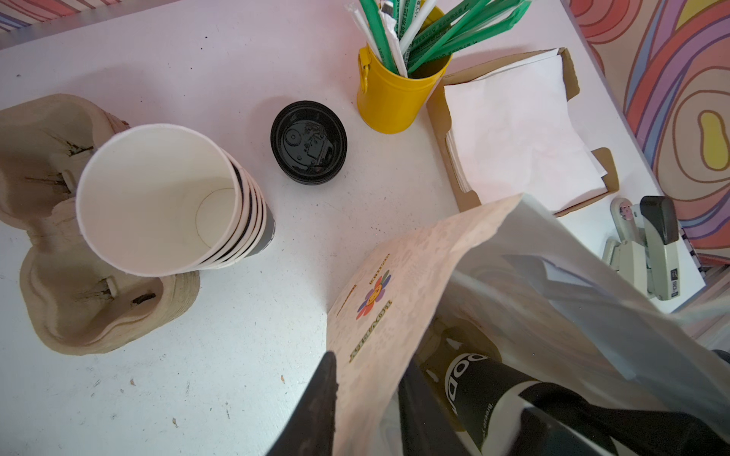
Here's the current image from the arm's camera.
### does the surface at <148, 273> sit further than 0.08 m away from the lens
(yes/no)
Yes.

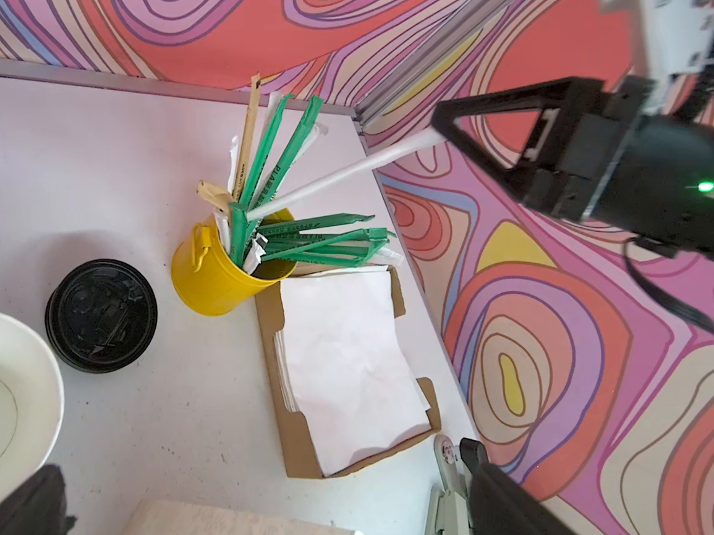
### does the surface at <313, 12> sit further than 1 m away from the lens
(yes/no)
No.

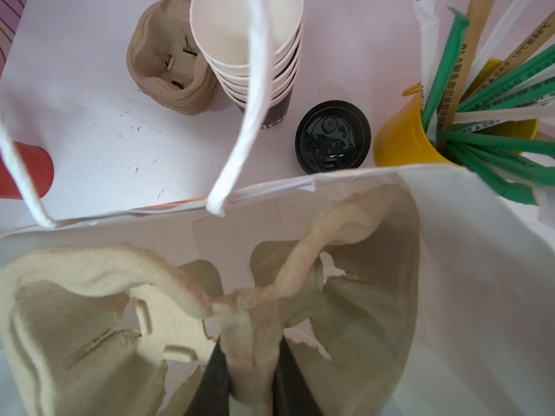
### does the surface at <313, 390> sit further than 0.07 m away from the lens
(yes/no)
Yes.

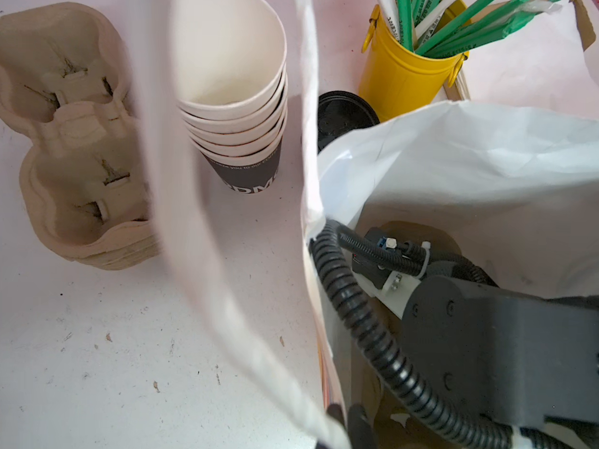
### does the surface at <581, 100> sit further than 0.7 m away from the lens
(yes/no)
No.

